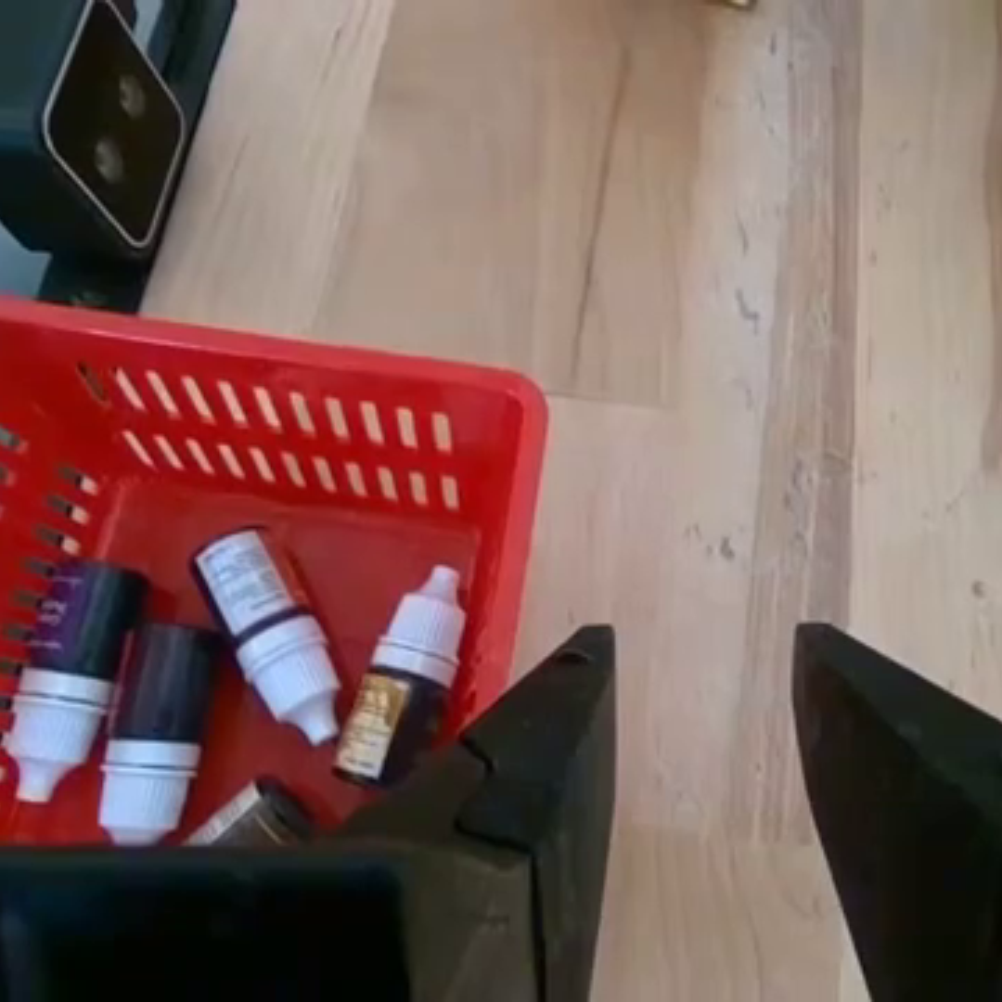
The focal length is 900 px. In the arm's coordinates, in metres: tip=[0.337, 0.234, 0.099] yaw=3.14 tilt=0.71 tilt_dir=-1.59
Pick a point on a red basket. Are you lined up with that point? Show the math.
Red basket: pixel (104, 435)
Going straight down, the gripper lands at: (659, 742)
Offset right in the picture ~ -0.120 m
Offset up in the picture ~ 0.061 m
Picture right, in the arm's axes = (cos(yaw), sin(yaw)) = (cos(3.14), sin(3.14)) = (-1.000, 0.002)
Picture up, in the arm's axes = (-sin(yaw), cos(yaw)) = (-0.002, -1.000)
Move = offset right * picture right + offset up * picture up = -0.120 * (-1.000, 0.002) + 0.061 * (-0.002, -1.000) = (0.120, -0.061) m
Target = tip + move = (0.337, 0.234) + (0.120, -0.061) = (0.457, 0.173) m
Length of the move = sqrt(0.120**2 + (-0.061)**2) = 0.135 m
Lined up (within 0.02 m)? 0.135 >= 0.02, so no
